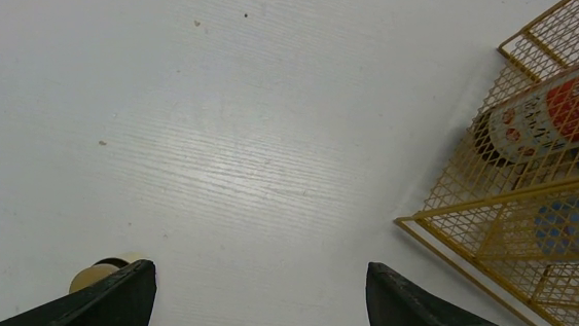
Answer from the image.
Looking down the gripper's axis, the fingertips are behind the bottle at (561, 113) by 18.4cm.
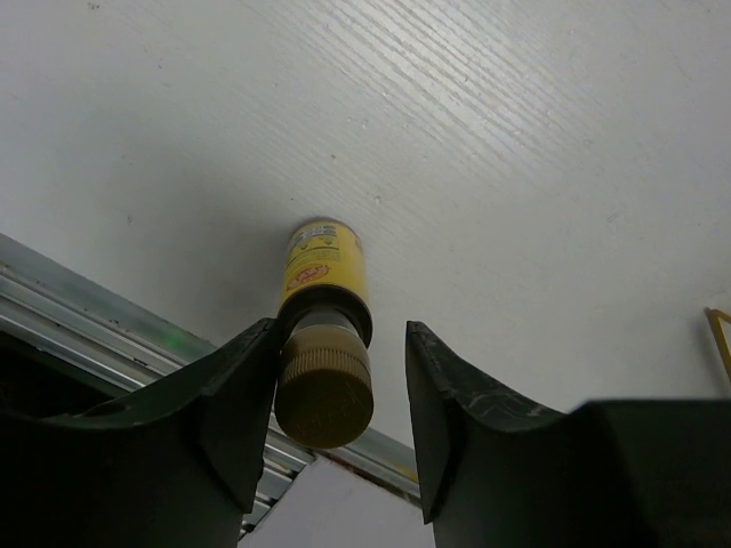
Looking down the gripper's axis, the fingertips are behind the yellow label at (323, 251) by 5.1cm.
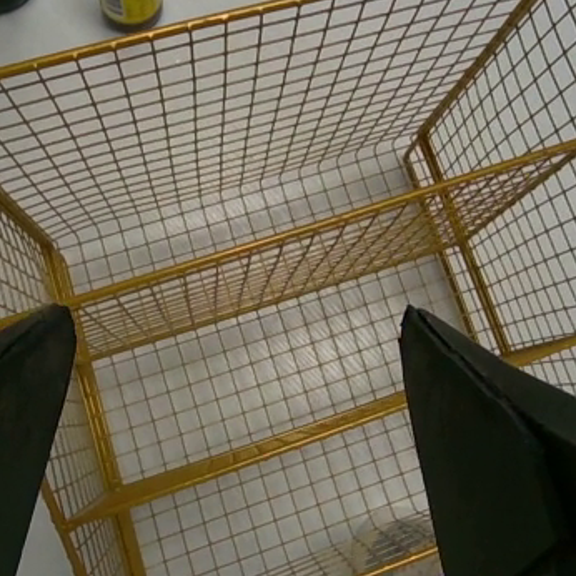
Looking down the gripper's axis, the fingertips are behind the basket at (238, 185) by 23.7cm.
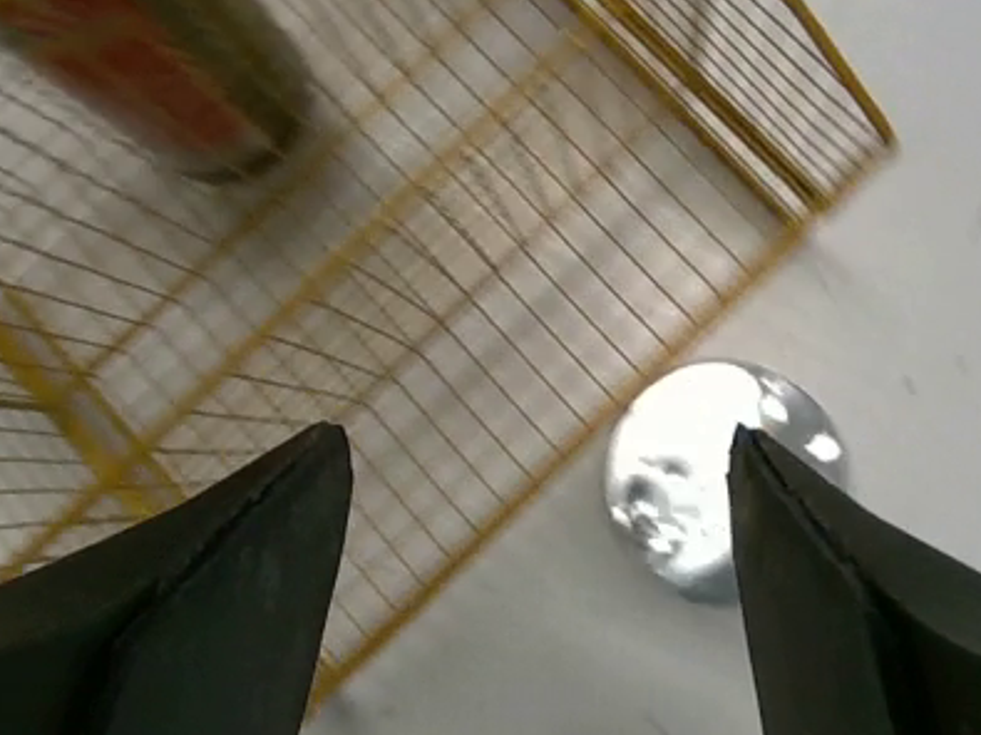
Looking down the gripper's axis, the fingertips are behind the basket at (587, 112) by 23.7cm.
